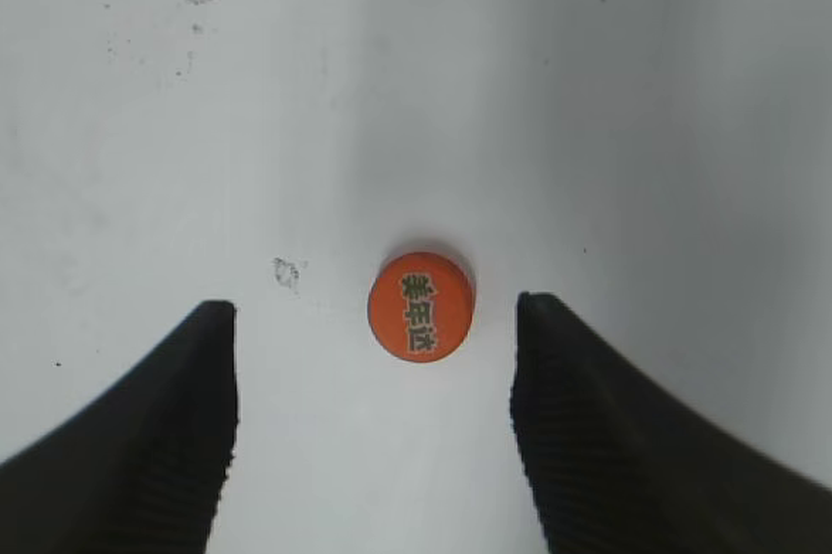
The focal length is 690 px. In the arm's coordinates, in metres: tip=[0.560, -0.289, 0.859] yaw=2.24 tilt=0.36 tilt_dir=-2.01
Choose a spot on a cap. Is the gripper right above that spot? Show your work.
Cap: pixel (418, 303)
Spot straight below the gripper: (412, 278)
Offset right in the image ≈ 0.002 m
Offset up in the image ≈ -0.007 m
Image right, in the arm's axes = (cos(yaw), sin(yaw)) = (cos(2.24), sin(2.24)) = (-0.620, 0.784)
Image up, in the arm's axes = (-sin(yaw), cos(yaw)) = (-0.784, -0.620)
Move = offset right × image right + offset up × image up = 0.002 × (-0.620, 0.784) + (-0.007) × (-0.784, -0.620) = (0.004, 0.006) m
New position = tip + move = (0.560, -0.289) + (0.004, 0.006) = (0.564, -0.283) m
Length of the move = √(0.004² + 0.006²) = 0.007 m
Lined up (within 0.02 m)? 0.007 < 0.02, so yes
